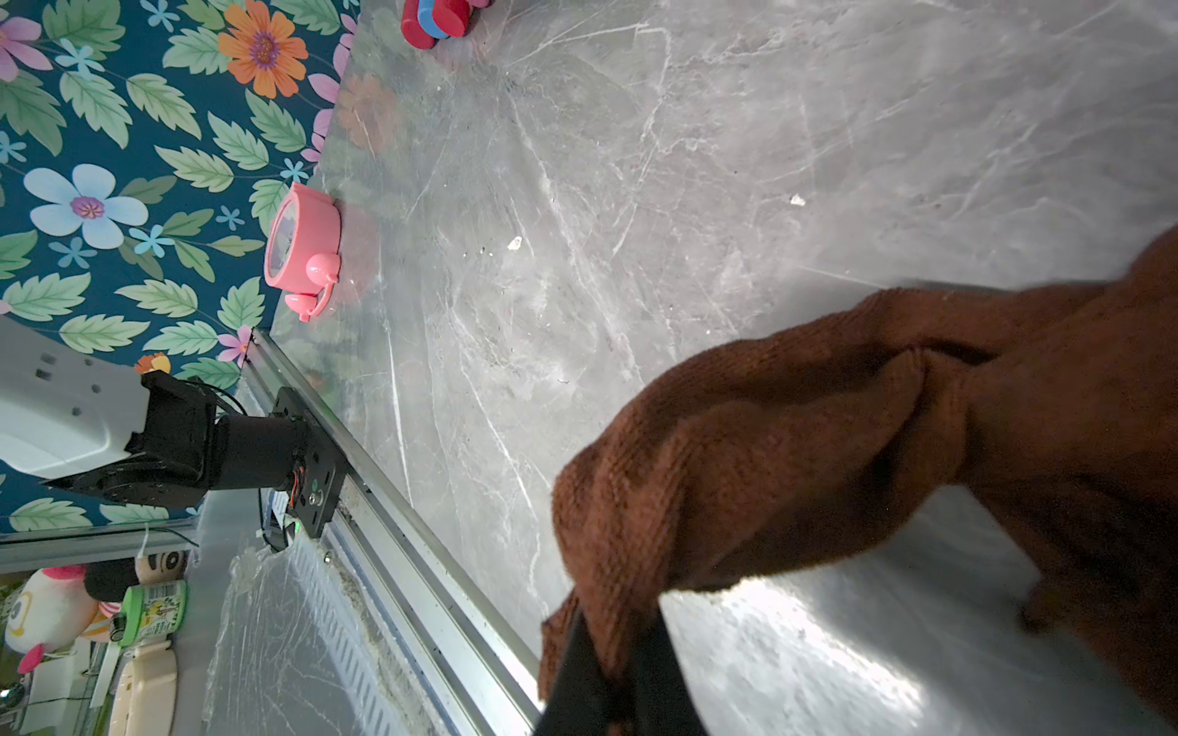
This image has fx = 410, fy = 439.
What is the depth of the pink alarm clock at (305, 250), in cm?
45.1
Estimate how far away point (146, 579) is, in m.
0.614
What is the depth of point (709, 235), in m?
0.188
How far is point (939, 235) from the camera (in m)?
0.137
